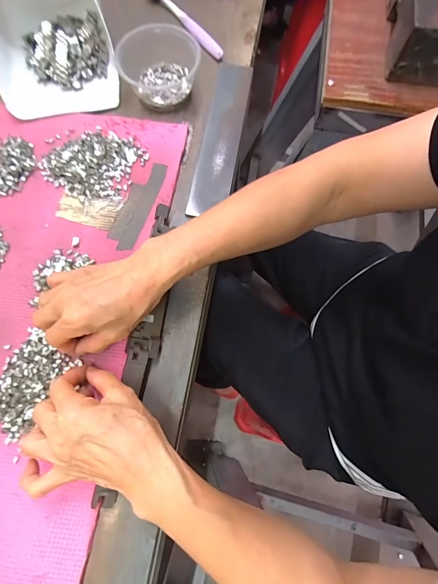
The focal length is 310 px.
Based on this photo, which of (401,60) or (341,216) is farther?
(401,60)

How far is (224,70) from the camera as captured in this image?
44.4cm

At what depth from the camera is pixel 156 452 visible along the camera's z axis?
242 mm

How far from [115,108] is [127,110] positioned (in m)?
0.017

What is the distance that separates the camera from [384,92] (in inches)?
18.71

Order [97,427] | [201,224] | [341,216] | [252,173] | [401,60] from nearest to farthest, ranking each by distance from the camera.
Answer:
[97,427], [201,224], [341,216], [401,60], [252,173]

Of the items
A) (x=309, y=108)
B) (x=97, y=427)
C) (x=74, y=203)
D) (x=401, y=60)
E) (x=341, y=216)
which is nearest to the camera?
(x=97, y=427)

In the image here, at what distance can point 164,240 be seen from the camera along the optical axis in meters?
0.288

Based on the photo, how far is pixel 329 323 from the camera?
442 mm

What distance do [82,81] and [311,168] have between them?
13.98 inches

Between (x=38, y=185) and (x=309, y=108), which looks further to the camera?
(x=309, y=108)

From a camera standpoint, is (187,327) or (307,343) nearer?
(187,327)

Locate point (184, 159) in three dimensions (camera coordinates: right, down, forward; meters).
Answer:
(-0.045, -0.174, 0.404)

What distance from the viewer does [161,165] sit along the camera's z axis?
38.9cm

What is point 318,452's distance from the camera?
0.414 m

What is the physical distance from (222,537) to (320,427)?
0.222 metres

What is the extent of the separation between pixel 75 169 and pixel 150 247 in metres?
0.183

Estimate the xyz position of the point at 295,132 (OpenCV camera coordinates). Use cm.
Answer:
(23.4, -48.6, 93.5)

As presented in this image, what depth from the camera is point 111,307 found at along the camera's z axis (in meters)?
0.268

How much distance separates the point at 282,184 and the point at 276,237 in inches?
2.09

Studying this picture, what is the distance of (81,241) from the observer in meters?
0.362

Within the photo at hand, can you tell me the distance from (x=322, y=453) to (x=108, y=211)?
1.375 feet

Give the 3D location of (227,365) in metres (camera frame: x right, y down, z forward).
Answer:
(0.012, 0.106, 0.439)
